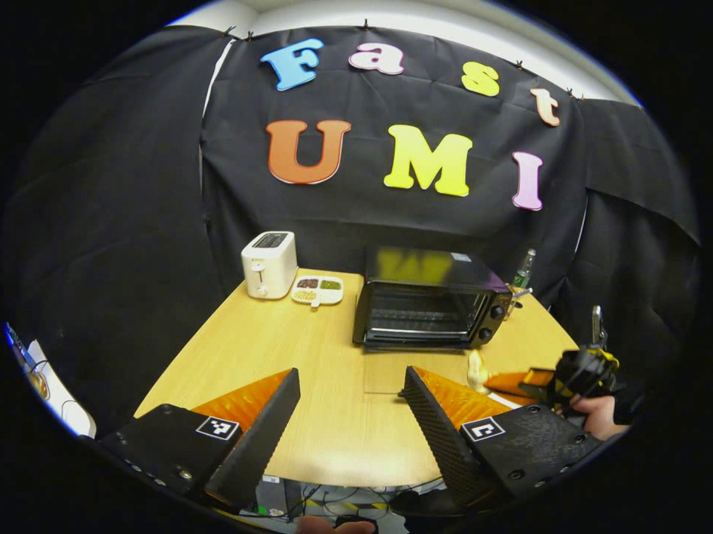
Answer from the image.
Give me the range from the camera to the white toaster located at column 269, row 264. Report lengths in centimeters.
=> Around 56.9 centimeters.
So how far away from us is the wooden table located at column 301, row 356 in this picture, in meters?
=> The wooden table located at column 301, row 356 sits about 0.446 meters away.
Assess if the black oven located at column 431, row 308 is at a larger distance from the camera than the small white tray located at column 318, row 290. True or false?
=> false
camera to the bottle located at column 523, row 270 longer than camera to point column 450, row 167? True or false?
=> false
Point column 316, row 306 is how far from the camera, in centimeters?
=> Roughly 60.1 centimeters from the viewpoint.
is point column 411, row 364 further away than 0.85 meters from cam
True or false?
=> false
